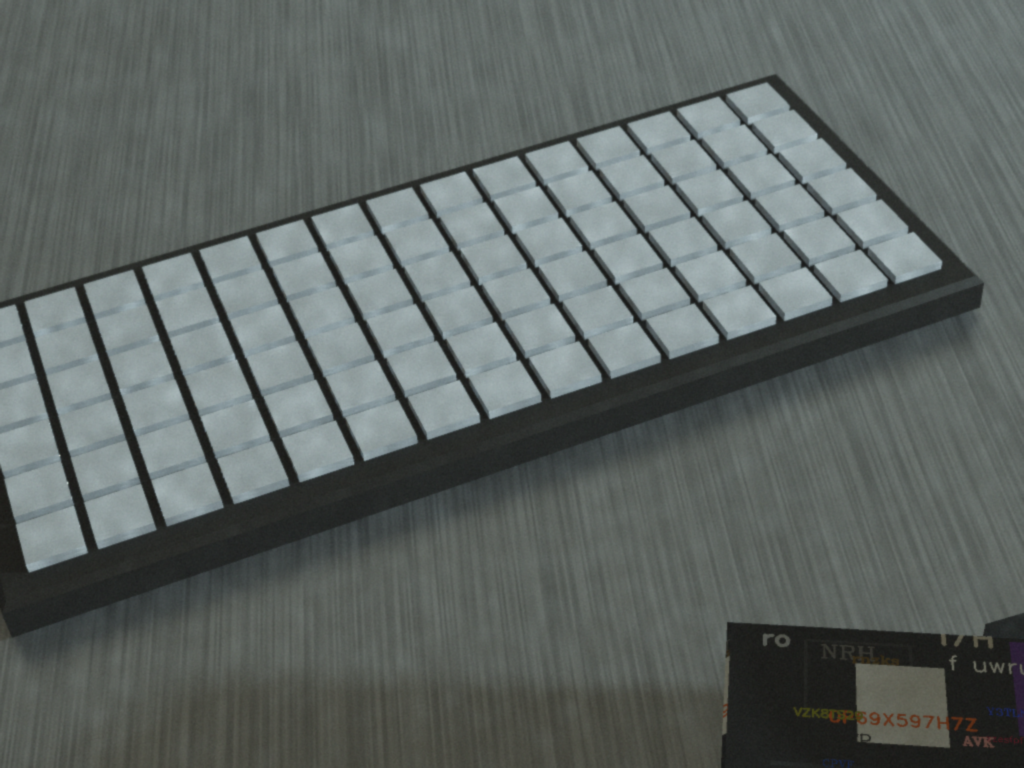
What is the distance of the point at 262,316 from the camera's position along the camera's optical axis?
51.5 centimetres

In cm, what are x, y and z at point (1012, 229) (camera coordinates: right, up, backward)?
(16.3, 5.0, -54.8)

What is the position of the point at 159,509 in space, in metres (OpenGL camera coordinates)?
(-0.097, -0.035, -0.463)

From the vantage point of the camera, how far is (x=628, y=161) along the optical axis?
56.1 centimetres

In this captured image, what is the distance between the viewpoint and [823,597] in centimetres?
44.2

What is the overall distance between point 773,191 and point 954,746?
25.4 centimetres

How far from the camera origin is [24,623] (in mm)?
447

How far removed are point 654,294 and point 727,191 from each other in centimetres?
5.6

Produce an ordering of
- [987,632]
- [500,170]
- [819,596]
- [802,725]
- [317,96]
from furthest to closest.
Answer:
[317,96], [500,170], [819,596], [987,632], [802,725]

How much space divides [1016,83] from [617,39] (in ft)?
0.491

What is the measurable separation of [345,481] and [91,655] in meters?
0.082

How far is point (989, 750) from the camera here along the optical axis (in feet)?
1.083

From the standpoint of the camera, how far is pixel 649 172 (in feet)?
1.822

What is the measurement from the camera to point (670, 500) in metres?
0.471

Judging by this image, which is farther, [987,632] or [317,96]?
[317,96]

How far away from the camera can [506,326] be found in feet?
1.665

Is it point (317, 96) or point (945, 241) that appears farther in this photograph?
point (317, 96)

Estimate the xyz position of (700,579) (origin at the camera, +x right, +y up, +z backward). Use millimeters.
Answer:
(51, -52, -450)

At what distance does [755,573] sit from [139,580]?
16.6 cm

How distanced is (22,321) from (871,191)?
273 millimetres

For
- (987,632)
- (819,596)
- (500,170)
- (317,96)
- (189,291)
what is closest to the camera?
(987,632)

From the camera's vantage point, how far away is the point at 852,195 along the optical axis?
53.9 centimetres
